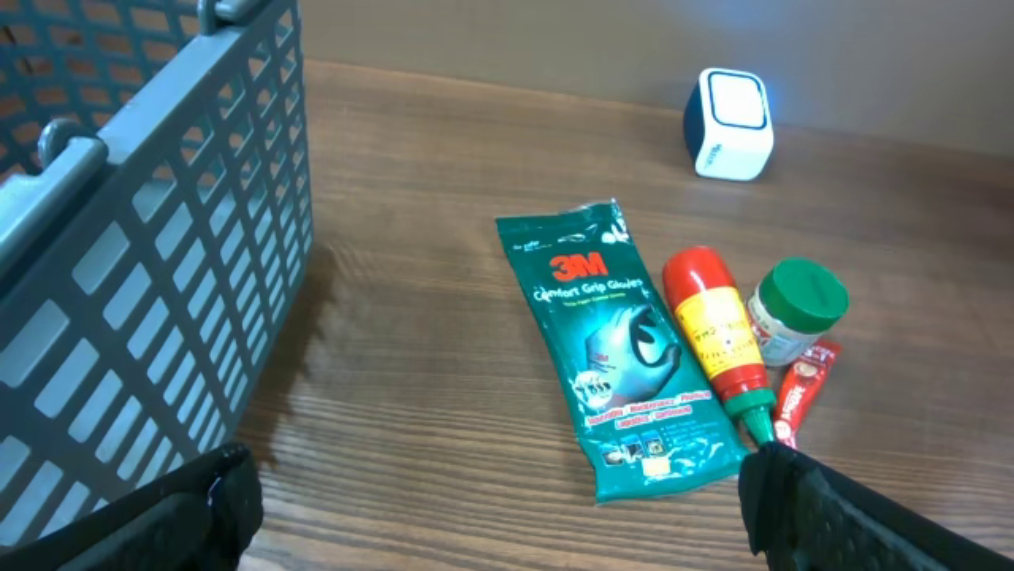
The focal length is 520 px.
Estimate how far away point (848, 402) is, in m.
0.47
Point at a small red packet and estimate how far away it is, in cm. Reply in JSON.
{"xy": [811, 367], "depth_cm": 46.9}
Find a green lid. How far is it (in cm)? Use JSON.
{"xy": [804, 294], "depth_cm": 42.6}
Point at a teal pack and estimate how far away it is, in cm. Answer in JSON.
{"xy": [653, 427], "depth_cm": 39.8}
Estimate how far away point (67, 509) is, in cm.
19.1
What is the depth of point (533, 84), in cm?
72.4
